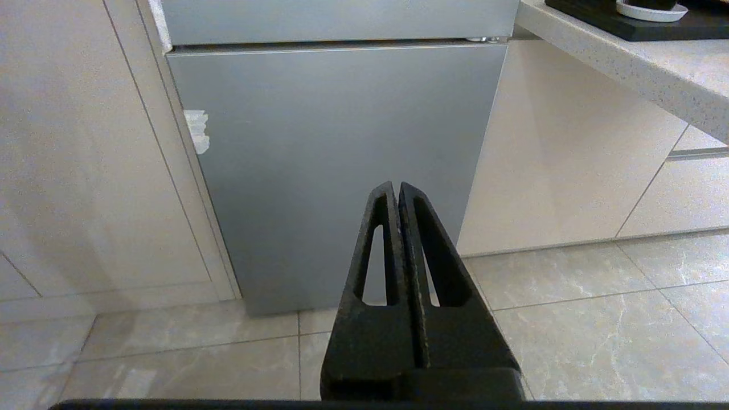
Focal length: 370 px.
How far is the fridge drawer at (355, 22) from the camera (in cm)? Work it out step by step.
Real size ≈ 57.4 cm
Edges: (166, 22), (513, 22)
Apparent size = 513 - 166 = 347 px
Depth = focal length · real size / apparent size = 370 · 57.4 / 347 = 61.2 cm
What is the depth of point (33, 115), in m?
0.66
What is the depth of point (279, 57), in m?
0.61
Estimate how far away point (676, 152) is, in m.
1.05
